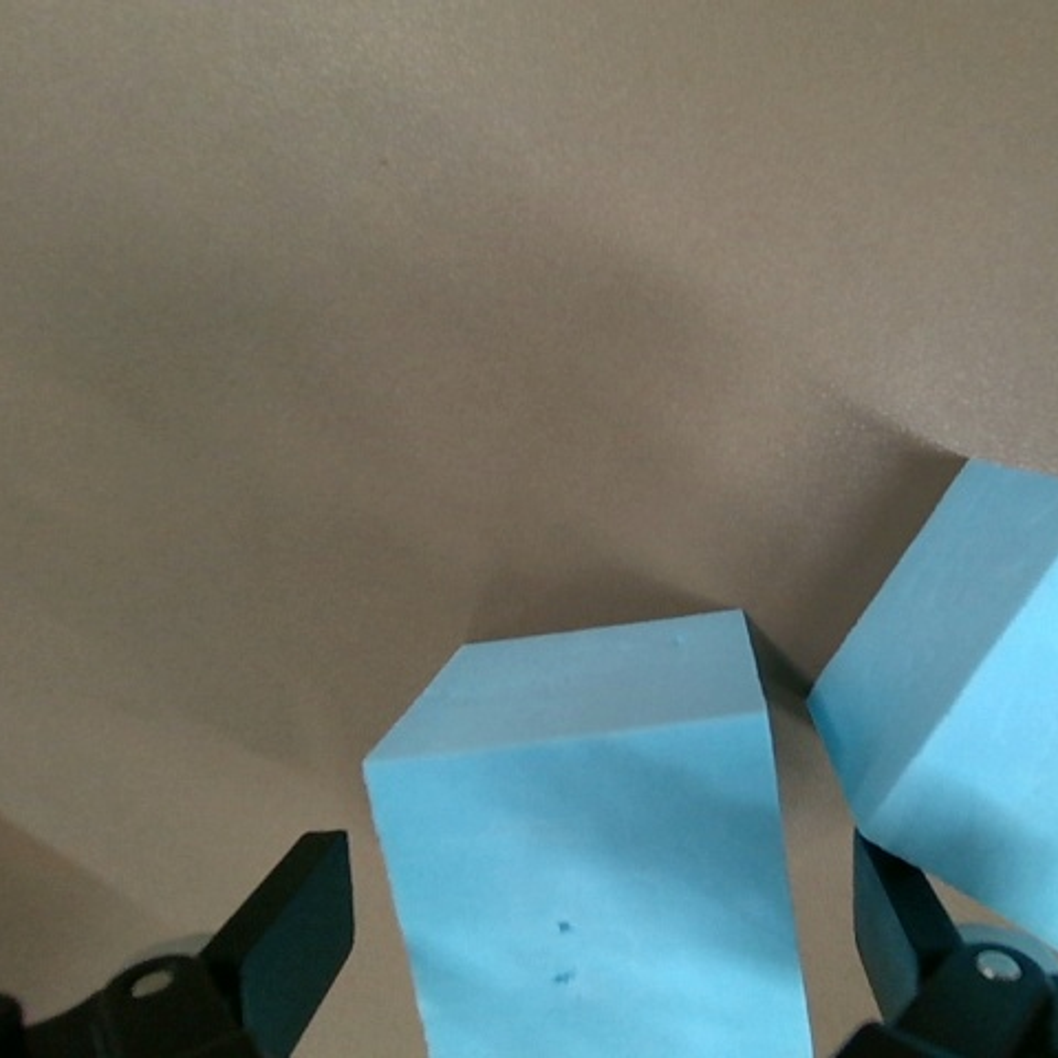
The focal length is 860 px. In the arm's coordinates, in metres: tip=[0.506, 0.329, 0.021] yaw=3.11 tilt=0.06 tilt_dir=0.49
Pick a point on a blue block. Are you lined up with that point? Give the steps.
Blue block: at (589, 847)
Spot straight below the gripper: (601, 842)
Offset right in the image ≈ 0.002 m
Offset up in the image ≈ 0.019 m
Image right, in the arm's axes = (cos(yaw), sin(yaw)) = (cos(3.11), sin(3.11)) = (-1.000, 0.032)
Image up, in the arm's axes = (-sin(yaw), cos(yaw)) = (-0.032, -1.000)
Move = offset right · image right + offset up · image up = 0.002 · (-1.000, 0.032) + 0.019 · (-0.032, -1.000) = (-0.003, -0.019) m
Target = tip + move = (0.506, 0.329) + (-0.003, -0.019) = (0.503, 0.310) m
Length of the move = √((-0.003)² + (-0.019)²) = 0.019 m
Lined up (within 0.02 m)? 0.019 < 0.02, so yes
